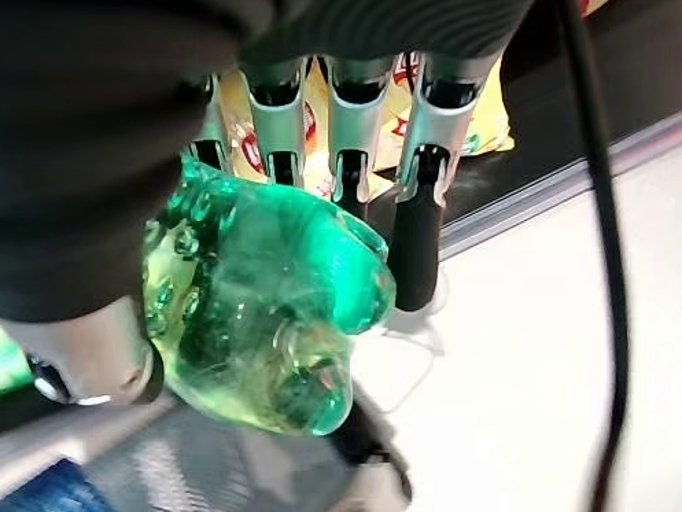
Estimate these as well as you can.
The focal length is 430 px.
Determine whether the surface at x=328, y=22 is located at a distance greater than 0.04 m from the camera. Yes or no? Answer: Yes
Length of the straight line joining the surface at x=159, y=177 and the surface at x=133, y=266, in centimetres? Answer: 1.8 cm
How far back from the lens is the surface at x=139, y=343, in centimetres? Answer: 8.6 cm
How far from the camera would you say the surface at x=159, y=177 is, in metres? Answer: 0.063 m
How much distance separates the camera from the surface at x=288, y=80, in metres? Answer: 0.141 m
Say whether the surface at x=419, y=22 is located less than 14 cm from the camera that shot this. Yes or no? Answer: Yes
